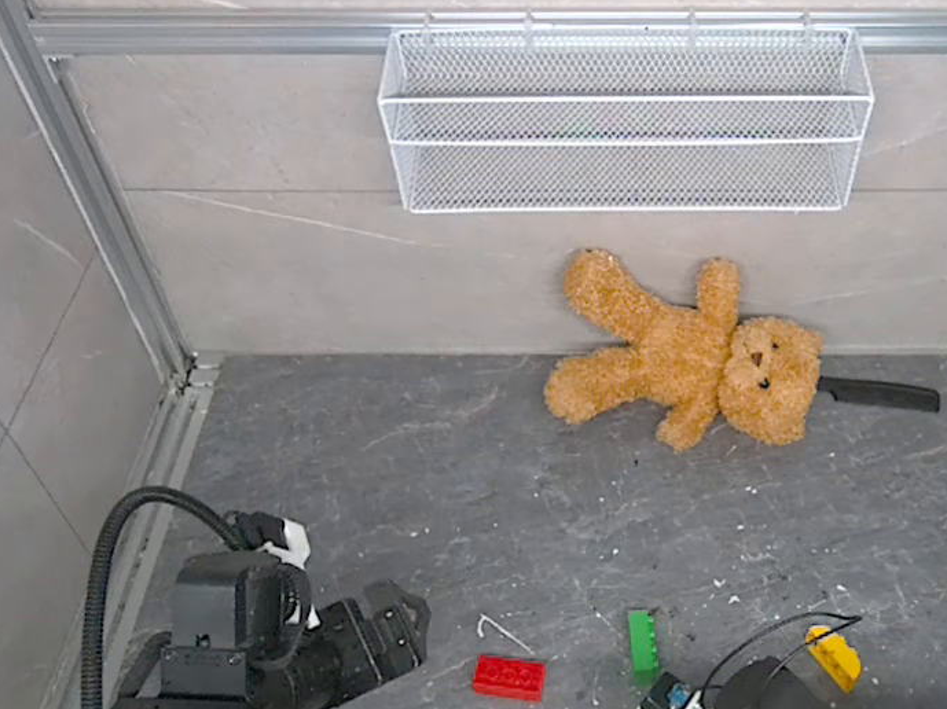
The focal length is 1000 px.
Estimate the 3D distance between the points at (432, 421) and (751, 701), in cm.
60.1
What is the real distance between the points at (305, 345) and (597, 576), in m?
0.499
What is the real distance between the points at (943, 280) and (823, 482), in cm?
29.4
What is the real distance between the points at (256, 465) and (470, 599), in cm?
31.5
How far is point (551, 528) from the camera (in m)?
1.079
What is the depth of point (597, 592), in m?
1.024
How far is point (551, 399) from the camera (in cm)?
111.7
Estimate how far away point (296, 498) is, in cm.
110.1
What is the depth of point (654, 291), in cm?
116.8
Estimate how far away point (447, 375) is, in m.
1.216
